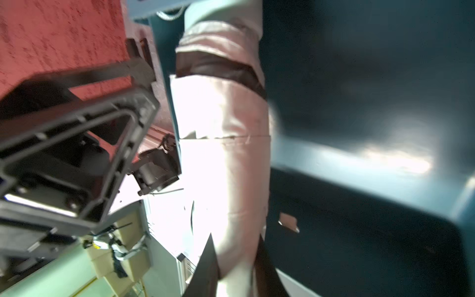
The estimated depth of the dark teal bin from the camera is 117 millimeters.
